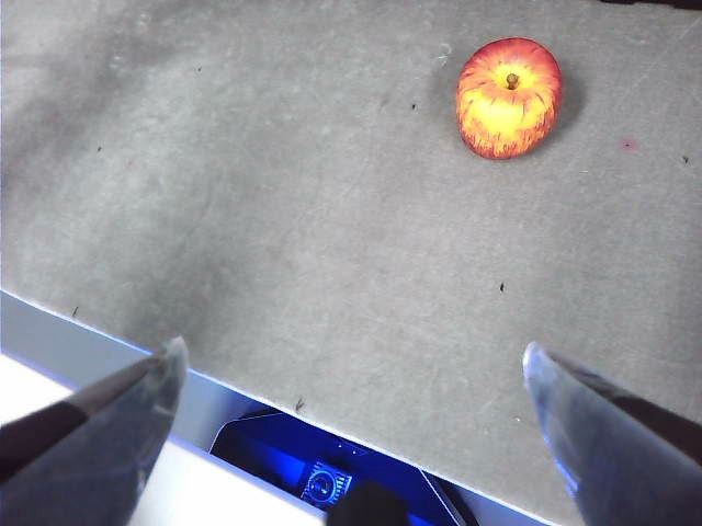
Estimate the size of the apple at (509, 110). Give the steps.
Actual span ≈ 7.7 cm
Edge pixels: (509, 37), (509, 158)
Span in the image = 158 - 37 = 121 px
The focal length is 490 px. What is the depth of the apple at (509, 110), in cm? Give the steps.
Depth = focal length · actual span / span in the image = 490 · 7.7 / 121 = 31.2 cm
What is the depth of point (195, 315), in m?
0.390
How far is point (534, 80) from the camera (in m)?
0.309
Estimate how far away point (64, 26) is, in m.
0.542
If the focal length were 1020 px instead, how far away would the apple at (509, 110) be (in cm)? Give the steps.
Depth = focal length · actual span / span in the image = 1020 · 7.7 / 121 = 64.9 cm
